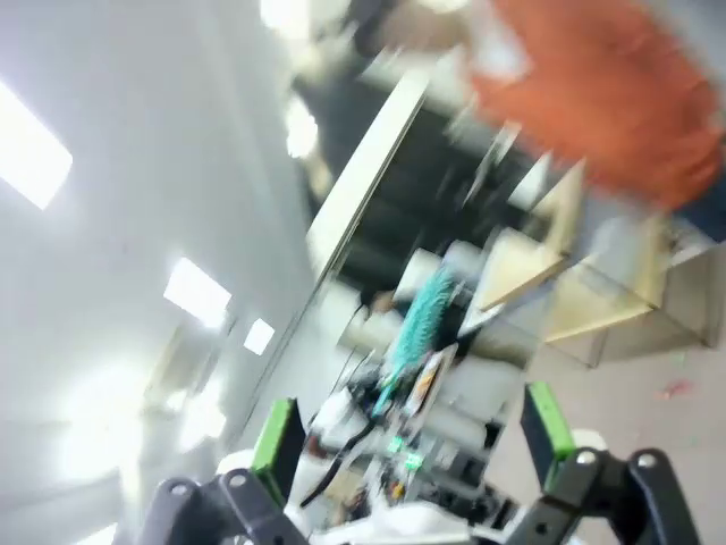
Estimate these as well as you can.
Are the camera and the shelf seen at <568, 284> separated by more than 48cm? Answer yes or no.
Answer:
yes
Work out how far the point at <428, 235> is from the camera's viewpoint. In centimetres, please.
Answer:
567.8cm
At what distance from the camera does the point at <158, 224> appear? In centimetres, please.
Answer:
212.8cm
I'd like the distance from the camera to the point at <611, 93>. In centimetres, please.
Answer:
61.4cm
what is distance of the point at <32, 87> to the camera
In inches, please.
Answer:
39.0in
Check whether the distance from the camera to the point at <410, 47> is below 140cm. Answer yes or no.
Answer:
yes
